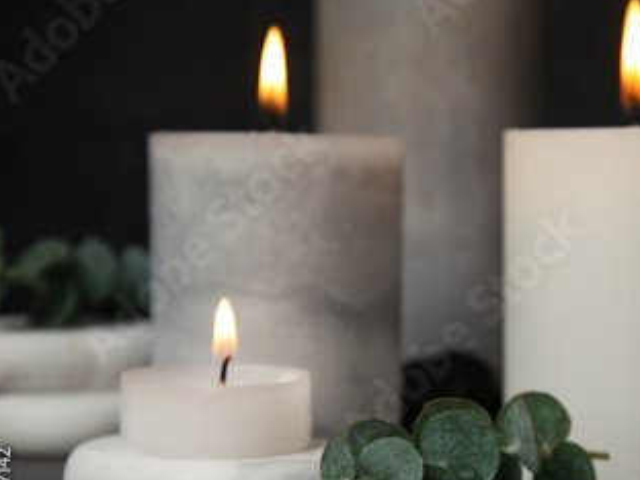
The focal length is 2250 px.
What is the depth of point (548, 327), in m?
0.482
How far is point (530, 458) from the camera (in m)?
0.452
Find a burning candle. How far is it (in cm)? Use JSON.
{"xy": [284, 255], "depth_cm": 49.4}
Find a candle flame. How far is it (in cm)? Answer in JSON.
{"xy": [273, 76], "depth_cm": 49.8}
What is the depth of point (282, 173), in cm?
49.1
